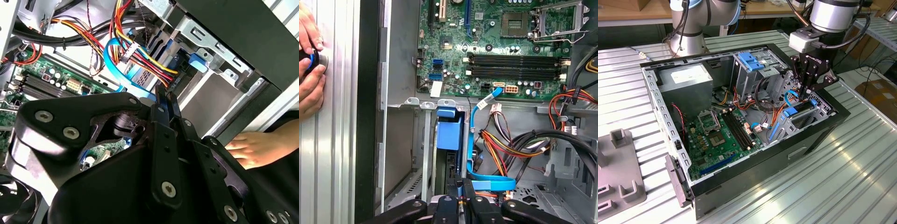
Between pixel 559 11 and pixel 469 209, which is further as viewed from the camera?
pixel 559 11

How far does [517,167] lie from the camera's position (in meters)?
0.316

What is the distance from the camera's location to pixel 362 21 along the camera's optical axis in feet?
0.546

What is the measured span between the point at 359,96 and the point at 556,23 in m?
0.304

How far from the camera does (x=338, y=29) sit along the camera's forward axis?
1.165 feet

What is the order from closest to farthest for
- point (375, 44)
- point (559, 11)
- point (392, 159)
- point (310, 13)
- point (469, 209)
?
point (469, 209) < point (375, 44) < point (392, 159) < point (559, 11) < point (310, 13)

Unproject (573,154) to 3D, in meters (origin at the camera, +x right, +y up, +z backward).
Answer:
(0.172, -0.056, -0.253)

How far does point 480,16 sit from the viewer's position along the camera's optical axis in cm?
30.2

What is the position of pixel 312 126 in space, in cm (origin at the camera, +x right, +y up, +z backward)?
(-27.9, -2.4, -37.6)

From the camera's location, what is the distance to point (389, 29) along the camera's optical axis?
6.72 inches

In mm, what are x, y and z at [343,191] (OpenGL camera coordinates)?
(-217, -160, -376)

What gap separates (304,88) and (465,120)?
311 millimetres

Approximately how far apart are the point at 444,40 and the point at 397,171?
22.3cm

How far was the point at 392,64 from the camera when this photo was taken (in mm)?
242

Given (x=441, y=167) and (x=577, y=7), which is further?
(x=577, y=7)

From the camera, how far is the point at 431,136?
0.189m

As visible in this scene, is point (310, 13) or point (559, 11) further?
point (310, 13)

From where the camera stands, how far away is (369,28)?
6.54 inches

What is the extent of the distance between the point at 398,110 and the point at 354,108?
152 millimetres

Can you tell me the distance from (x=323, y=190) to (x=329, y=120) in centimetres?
14.8

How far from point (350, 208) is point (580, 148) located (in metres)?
0.423

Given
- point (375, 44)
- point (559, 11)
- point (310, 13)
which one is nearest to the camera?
point (375, 44)

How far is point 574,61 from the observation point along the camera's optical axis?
0.964 ft
